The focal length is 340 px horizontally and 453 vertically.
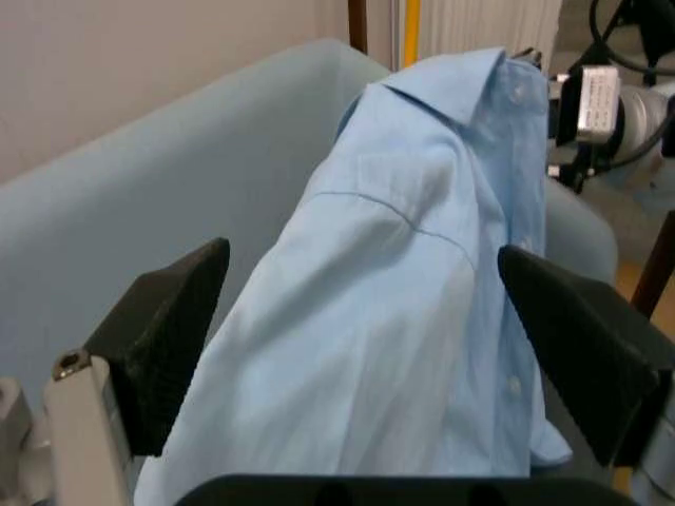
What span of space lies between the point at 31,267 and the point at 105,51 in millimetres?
289

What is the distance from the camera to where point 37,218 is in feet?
1.482

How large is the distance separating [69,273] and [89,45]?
27.8 cm

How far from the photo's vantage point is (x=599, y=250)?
55.4cm

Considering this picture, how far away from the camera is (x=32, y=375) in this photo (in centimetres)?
45.8

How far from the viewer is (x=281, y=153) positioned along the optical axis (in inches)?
28.71

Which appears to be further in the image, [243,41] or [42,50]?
[243,41]

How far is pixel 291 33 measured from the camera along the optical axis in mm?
850

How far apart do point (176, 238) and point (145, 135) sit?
133 mm

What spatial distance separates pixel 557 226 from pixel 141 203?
68.1 centimetres

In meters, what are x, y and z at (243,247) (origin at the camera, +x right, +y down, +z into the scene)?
(-0.186, -0.012, 0.695)

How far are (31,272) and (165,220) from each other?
178 millimetres

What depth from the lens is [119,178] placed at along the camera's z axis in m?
0.514

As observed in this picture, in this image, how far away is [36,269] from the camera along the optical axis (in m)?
0.448

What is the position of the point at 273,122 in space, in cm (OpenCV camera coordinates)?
(-12.5, -20.4, 70.3)

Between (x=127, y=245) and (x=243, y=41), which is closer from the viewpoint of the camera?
(x=127, y=245)

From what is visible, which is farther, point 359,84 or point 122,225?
point 359,84

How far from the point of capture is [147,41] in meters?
0.604

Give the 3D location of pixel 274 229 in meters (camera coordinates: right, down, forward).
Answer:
(-0.131, -0.043, 0.750)

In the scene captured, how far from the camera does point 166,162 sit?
556 millimetres

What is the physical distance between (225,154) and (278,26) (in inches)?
13.17
